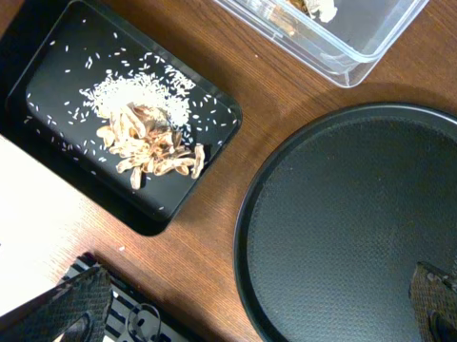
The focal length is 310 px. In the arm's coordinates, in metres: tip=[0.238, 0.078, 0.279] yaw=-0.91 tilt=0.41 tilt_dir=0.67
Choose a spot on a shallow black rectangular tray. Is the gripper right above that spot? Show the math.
Shallow black rectangular tray: at (63, 32)
Where the gripper would land: (264, 188)
Offset right in the picture ~ -0.247 m
Offset up in the picture ~ 0.189 m
Picture right, in the arm's axes = (cos(yaw), sin(yaw)) = (cos(-0.91), sin(-0.91)) = (0.614, -0.790)
Picture up, in the arm's axes = (-sin(yaw), cos(yaw)) = (0.790, 0.614)
Move = offset right * picture right + offset up * picture up = -0.247 * (0.614, -0.790) + 0.189 * (0.790, 0.614) = (-0.002, 0.311) m
New position = tip + move = (0.238, 0.078) + (-0.002, 0.311) = (0.236, 0.389) m
Distance to move = sqrt((-0.002)**2 + 0.311**2) = 0.311 m
Lined up (within 0.02 m)? 0.311 >= 0.02, so no
